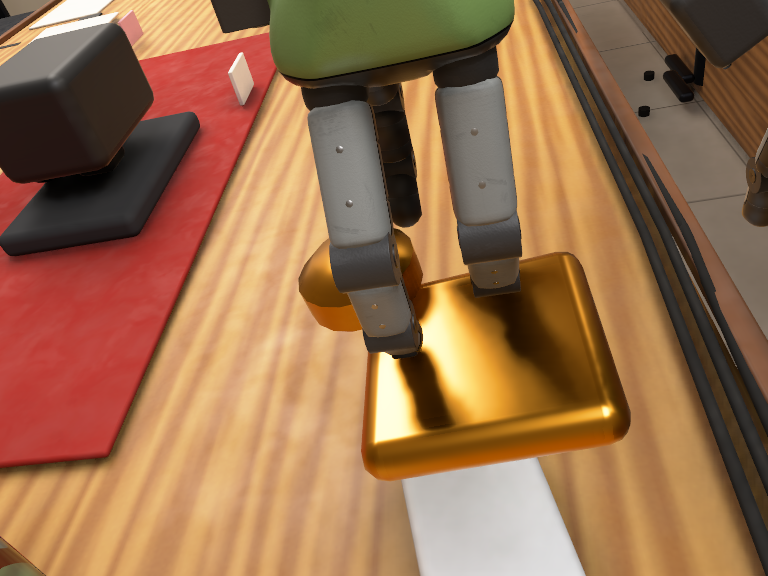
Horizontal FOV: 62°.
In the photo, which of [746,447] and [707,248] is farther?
[707,248]

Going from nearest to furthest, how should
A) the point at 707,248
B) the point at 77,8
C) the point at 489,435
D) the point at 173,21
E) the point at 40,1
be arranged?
the point at 489,435
the point at 707,248
the point at 173,21
the point at 77,8
the point at 40,1

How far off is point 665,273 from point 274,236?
0.444 m

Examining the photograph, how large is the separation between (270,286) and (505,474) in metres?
0.385

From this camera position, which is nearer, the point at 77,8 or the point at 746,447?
the point at 746,447

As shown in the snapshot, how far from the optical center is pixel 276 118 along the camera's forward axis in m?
1.056

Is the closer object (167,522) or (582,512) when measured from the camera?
(582,512)

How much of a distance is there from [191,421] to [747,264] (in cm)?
153.4

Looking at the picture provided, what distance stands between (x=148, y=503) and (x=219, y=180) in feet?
1.665

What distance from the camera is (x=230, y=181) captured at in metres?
0.919

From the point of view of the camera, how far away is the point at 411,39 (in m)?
0.155

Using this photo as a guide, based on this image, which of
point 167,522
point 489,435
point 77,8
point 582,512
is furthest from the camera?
point 77,8

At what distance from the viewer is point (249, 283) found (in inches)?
28.28

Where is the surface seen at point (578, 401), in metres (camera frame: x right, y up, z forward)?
(0.061, -0.035, 0.199)

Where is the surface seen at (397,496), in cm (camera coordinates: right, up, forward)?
(1.0, -15.5, 47.3)

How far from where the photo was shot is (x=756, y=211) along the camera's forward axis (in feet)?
0.943

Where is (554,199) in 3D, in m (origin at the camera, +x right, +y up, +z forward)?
(0.191, 0.099, 0.714)

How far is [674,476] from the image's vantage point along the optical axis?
0.438 meters

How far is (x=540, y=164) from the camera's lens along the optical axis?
0.775 metres

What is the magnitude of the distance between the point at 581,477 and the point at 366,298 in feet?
1.076

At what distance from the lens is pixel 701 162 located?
78.79 inches

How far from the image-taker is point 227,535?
0.479 metres

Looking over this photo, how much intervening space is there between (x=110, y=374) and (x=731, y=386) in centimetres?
55.1
